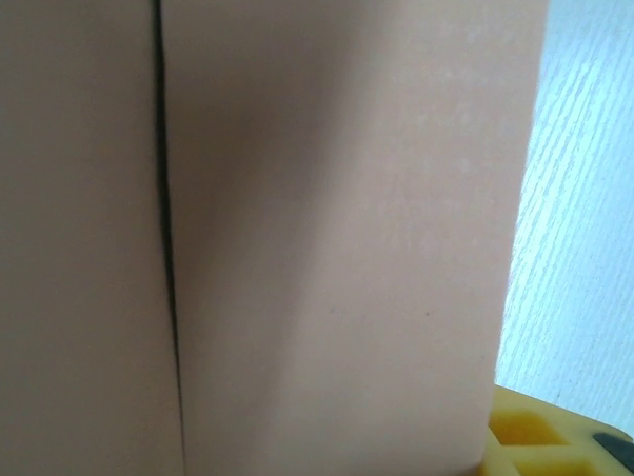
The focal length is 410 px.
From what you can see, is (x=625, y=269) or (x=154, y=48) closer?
(x=154, y=48)

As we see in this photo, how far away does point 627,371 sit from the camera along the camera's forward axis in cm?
16.2

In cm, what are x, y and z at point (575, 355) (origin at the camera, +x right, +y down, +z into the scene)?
(10.1, 4.6, 16.1)

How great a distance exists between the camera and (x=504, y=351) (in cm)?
16.1

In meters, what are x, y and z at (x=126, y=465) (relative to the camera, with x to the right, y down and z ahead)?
(-0.024, 0.028, 0.050)

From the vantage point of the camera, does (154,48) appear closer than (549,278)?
Yes

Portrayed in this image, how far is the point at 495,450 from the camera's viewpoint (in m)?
0.056

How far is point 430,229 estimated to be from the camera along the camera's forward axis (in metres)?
0.050

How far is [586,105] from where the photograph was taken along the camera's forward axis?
146mm

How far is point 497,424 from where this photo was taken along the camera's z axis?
0.211 ft

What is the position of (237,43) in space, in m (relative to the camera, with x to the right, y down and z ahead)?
(-0.008, -0.021, 0.044)

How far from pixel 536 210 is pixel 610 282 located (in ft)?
0.135

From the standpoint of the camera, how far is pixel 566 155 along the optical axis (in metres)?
0.149

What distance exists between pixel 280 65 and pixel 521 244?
0.138 metres

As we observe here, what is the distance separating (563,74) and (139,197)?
0.506 feet

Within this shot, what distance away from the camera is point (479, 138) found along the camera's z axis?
0.159 ft

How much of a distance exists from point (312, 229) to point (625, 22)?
15.9cm

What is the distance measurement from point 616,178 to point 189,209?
0.162 metres

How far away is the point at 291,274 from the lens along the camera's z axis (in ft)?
0.164
